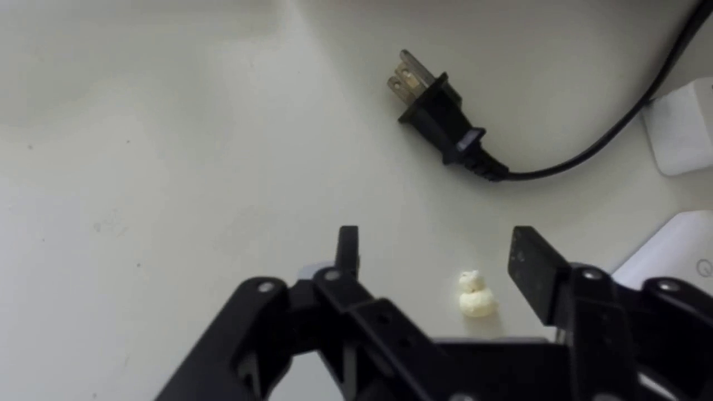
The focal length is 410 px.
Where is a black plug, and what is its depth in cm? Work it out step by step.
Pixel: (431, 99)
Opposite edges: (399, 64), (474, 172)
Span in the image = sqrt((474 - 399)^2 + (172 - 64)^2) = 131 px
Actual span: about 6.3 cm
Distance from the camera = focal length * actual span / span in the image = 410 * 6.3 / 131 = 19.7 cm
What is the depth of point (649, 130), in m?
0.222
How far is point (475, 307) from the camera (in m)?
0.192
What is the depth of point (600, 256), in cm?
21.1
